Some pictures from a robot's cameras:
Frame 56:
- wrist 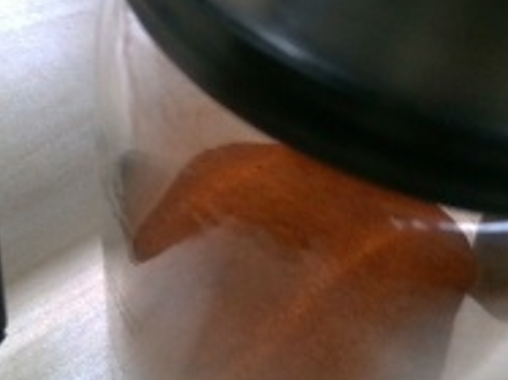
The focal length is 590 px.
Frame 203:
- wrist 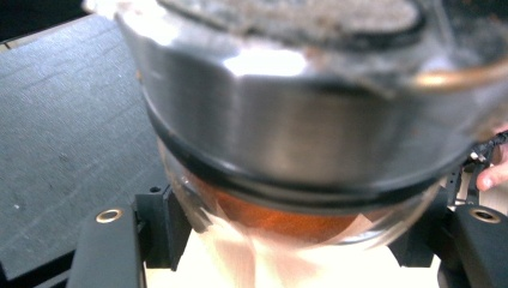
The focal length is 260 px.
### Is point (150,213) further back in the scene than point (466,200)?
no

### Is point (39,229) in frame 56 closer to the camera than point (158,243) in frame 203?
no

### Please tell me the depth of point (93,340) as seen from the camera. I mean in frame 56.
12.8 centimetres

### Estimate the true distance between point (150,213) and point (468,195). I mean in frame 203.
42.1 centimetres

